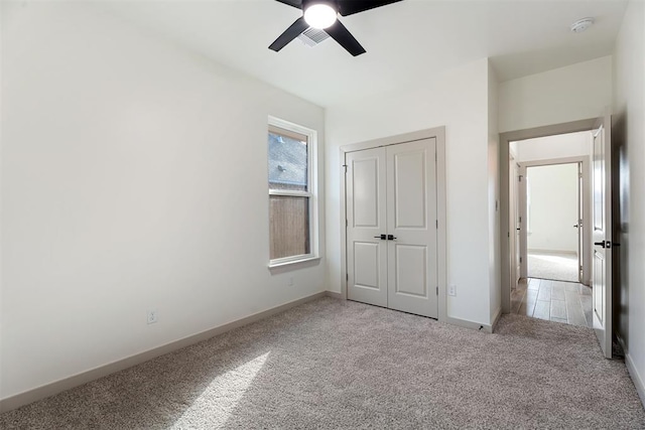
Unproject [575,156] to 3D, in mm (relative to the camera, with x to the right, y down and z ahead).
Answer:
(4184, -965, 4895)

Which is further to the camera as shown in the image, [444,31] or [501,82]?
[501,82]

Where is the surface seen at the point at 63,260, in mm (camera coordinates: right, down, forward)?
(-1774, 311, 2035)

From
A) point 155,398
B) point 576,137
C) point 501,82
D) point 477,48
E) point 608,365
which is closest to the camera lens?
point 155,398

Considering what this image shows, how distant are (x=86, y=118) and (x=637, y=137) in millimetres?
3853

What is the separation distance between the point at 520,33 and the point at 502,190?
167 cm

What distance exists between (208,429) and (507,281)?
343cm

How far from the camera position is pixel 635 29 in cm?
202

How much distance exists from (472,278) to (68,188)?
3.58m

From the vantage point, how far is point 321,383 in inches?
82.3

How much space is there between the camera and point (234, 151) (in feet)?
10.2

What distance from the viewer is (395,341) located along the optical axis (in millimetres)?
2768

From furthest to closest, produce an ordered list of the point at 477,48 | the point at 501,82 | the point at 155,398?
the point at 501,82
the point at 477,48
the point at 155,398

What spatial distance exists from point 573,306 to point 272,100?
4540 mm

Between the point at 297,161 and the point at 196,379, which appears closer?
the point at 196,379

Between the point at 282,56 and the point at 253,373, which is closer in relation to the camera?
the point at 253,373

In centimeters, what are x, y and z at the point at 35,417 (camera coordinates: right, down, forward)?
(-170, 120, 176)

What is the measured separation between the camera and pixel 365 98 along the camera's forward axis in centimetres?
388

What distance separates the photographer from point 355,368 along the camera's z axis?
2.29m

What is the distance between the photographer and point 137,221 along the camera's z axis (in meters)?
2.39

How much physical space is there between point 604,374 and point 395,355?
147 centimetres

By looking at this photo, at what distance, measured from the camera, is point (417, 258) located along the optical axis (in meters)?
3.50

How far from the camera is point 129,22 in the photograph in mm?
2338
